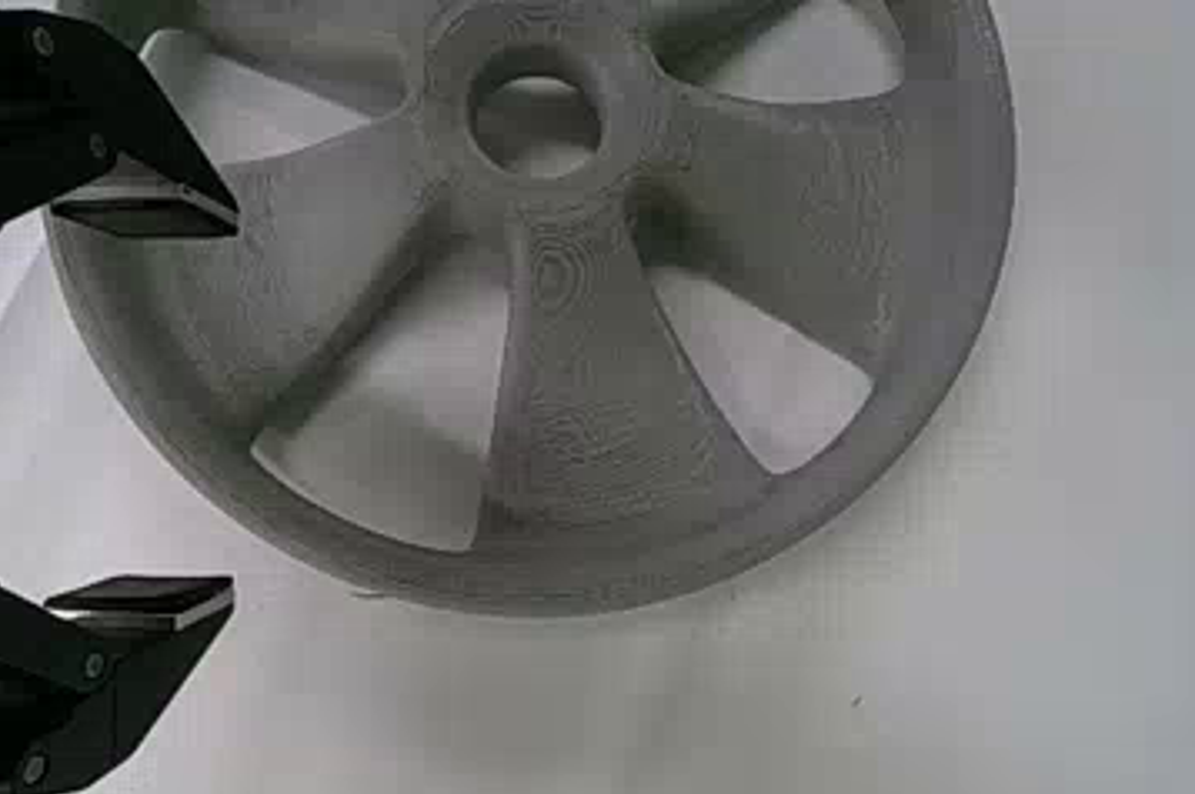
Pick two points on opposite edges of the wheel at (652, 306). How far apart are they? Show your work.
Real size ≈ 26.1 cm
Opposite edges: (71, 306), (986, 306)
Size in pixels = 986 - 71 = 915 px
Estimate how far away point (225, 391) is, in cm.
22.0
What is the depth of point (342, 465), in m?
0.241
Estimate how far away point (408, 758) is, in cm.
23.5
